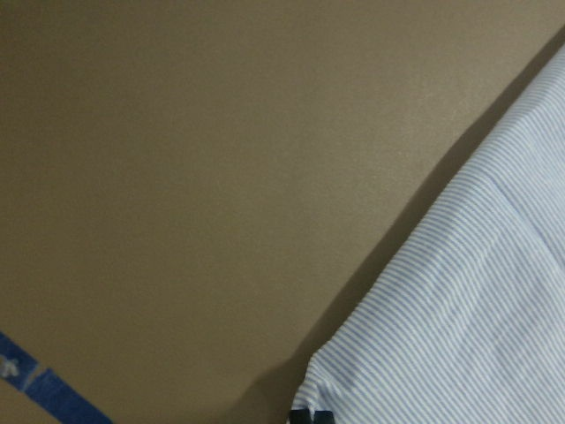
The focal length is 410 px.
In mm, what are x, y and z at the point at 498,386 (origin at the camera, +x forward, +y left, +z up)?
(194, -102, -82)

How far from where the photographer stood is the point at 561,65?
21.0cm

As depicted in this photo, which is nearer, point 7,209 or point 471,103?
point 7,209

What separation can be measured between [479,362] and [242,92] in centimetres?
16.0

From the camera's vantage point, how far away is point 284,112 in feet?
0.54

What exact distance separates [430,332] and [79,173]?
151mm

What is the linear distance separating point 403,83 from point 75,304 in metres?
0.16

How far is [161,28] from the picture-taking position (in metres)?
0.14

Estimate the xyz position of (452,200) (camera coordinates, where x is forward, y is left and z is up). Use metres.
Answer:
(0.185, -0.076, 0.006)

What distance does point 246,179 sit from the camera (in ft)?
0.52

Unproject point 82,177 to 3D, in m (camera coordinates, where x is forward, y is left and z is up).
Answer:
(0.137, 0.067, 0.012)

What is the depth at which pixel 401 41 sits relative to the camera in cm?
18.1

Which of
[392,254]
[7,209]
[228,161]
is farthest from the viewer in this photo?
[392,254]

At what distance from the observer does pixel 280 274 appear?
0.16 m

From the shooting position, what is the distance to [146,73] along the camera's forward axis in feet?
0.47

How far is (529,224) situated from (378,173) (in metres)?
0.09

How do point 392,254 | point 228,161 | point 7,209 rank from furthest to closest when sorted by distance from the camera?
point 392,254
point 228,161
point 7,209

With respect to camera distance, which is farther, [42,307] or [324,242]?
[324,242]

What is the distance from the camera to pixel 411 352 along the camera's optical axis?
17.3 cm

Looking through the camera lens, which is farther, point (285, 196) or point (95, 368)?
point (285, 196)

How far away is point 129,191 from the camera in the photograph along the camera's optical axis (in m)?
0.14

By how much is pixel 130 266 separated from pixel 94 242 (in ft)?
0.05

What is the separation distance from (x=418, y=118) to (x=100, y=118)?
0.437 feet
